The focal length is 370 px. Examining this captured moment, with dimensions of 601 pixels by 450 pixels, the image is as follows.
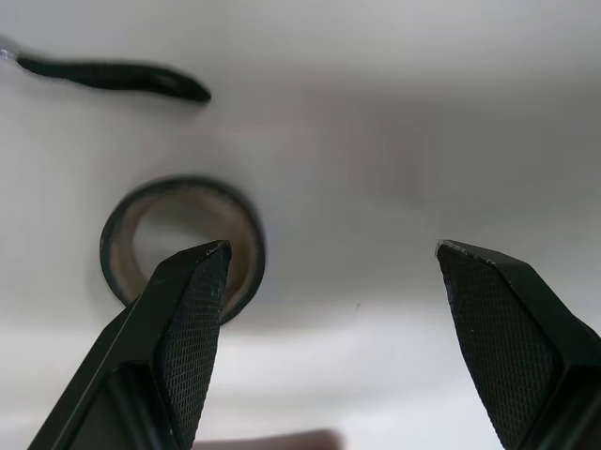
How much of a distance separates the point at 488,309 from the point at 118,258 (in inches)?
3.61

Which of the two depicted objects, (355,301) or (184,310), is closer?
(184,310)

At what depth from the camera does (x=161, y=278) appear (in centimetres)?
7.4

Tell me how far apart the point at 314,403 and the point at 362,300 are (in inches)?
1.42

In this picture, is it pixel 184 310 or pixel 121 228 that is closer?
pixel 184 310

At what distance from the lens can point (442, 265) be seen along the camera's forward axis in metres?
0.101

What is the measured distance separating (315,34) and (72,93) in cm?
6.5

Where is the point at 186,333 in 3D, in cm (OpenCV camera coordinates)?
(-2.2, 2.1, 6.8)

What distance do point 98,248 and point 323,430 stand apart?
87 mm

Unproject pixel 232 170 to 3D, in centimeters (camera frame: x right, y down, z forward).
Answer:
(-1.9, -1.4, 10.0)

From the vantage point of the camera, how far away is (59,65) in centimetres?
9.1

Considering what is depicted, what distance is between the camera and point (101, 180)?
0.316 ft

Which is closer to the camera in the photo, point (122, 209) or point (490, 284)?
point (490, 284)

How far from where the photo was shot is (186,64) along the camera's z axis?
95 mm

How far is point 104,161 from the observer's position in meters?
0.096

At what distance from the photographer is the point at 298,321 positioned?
4.20 inches

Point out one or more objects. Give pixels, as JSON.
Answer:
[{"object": "black tape roll", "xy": [183, 245]}]

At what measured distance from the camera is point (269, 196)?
10.2 centimetres
